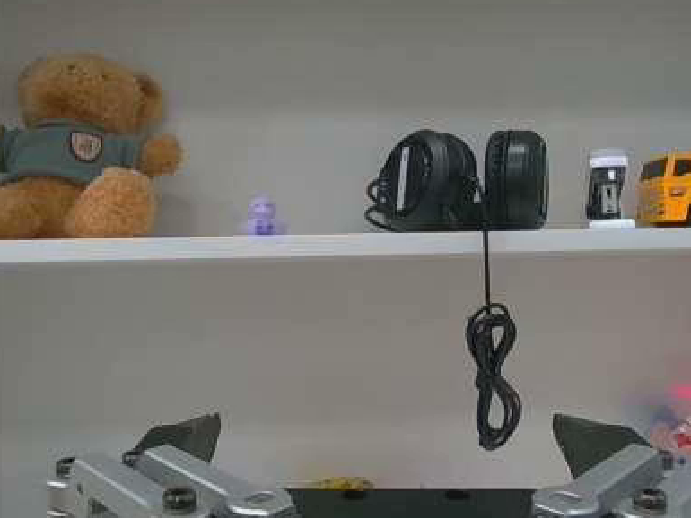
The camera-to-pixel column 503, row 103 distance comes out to 835 millimetres.
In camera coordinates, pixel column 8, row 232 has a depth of 613 millimetres.
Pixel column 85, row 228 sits 604 millimetres from the camera.
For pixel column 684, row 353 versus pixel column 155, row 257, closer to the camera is pixel column 155, row 257.
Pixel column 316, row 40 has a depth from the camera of 824 millimetres.
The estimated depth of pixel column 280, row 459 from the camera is 810 millimetres.
